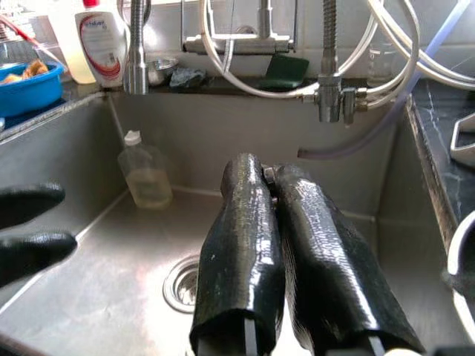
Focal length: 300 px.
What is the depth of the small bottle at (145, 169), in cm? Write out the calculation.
Actual size: about 8.2 cm
Endpoints: (125, 177), (163, 163)
Size in the image = sqrt((163 - 125)^2 + (177 - 163)^2) = 40 px
Distance from the camera = focal length * actual size / size in the image = 300 * 8.2 / 40 = 61.5 cm
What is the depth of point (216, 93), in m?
0.504
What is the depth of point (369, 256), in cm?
6.1
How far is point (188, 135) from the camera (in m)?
0.580
